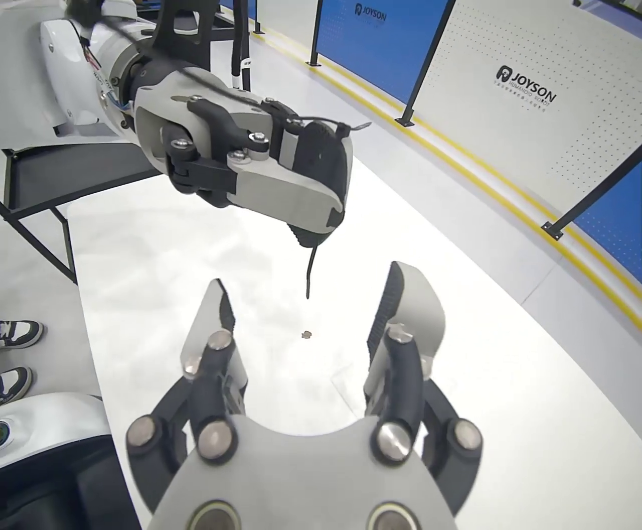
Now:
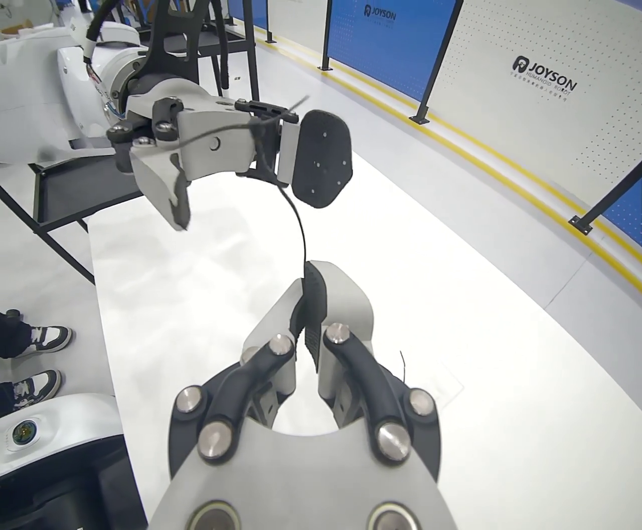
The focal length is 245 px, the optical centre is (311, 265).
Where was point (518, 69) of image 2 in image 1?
[502, 78]
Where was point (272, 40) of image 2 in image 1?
[260, 31]
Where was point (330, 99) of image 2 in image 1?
[318, 96]
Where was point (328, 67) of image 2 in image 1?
[316, 63]
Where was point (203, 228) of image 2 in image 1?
[194, 227]
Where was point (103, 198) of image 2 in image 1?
[79, 185]
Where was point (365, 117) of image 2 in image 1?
[353, 116]
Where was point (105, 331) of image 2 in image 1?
[89, 329]
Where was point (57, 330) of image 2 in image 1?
[27, 325]
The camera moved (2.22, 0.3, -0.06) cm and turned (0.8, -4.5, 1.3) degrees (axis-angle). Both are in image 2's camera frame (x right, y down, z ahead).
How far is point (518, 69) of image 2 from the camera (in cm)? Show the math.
In image 1: (502, 78)
Lens distortion: too large to triangulate
Depth ≈ 121.7 cm
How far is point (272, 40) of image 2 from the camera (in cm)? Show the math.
In image 1: (260, 31)
Lens distortion: too large to triangulate
Depth ≈ 291.7 cm
